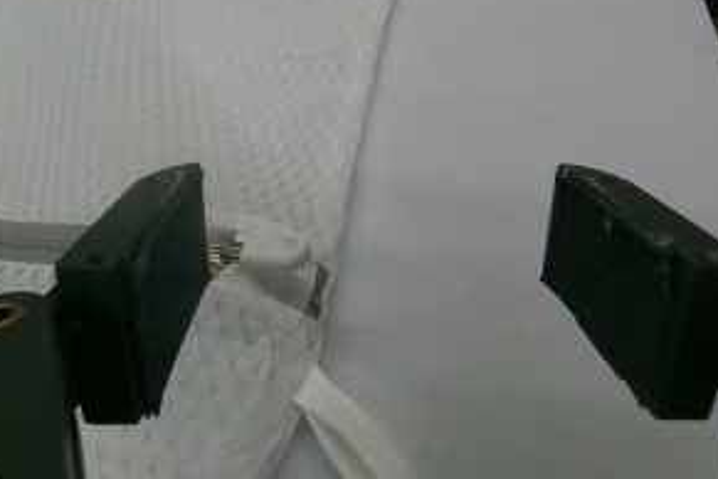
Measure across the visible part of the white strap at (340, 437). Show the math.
True span ≈ 1.3 cm
Edge pixels: (325, 449), (366, 418)
Apparent span = sqrt((366 - 325)^2 + (449 - 418)^2) = 51 px
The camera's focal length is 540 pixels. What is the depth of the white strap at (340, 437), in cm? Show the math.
Distance from the camera = focal length * true span / apparent span = 540 * 1.3 / 51 = 13.8 cm
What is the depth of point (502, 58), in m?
0.219
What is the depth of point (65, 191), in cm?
19.9
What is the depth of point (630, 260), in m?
0.079
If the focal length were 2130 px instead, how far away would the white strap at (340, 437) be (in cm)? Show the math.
Distance from the camera = focal length * true span / apparent span = 2130 * 1.3 / 51 = 54.3 cm
